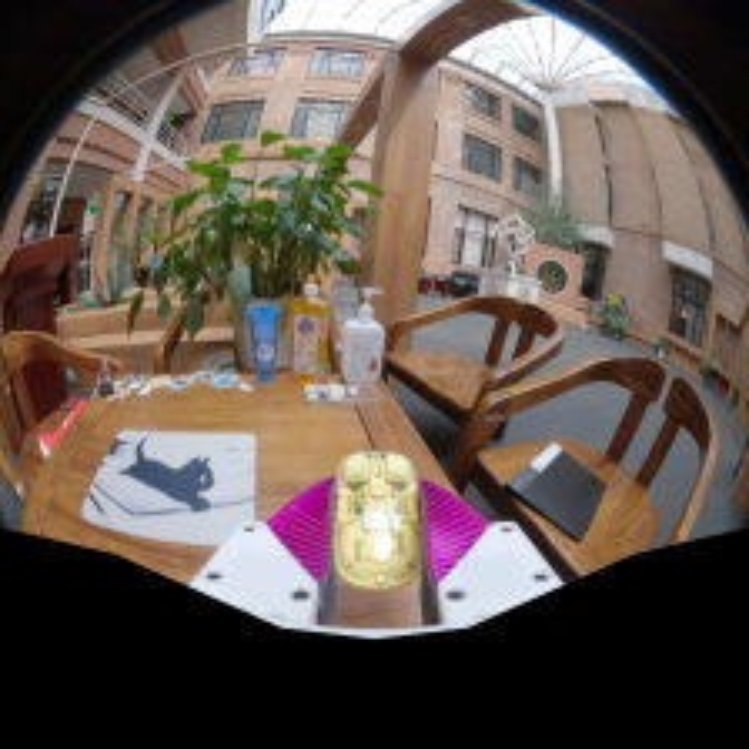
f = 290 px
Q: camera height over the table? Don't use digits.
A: Twenty-seven centimetres
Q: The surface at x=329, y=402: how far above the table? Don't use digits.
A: Zero centimetres
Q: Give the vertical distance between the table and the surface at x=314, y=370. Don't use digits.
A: Four centimetres
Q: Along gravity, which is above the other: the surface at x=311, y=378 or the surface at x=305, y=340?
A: The surface at x=305, y=340
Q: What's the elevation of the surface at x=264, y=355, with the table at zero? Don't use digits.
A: Six centimetres
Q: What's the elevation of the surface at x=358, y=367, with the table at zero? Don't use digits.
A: Four centimetres
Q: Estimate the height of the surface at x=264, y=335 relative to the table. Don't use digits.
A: Ten centimetres
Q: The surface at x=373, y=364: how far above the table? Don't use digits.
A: Five centimetres
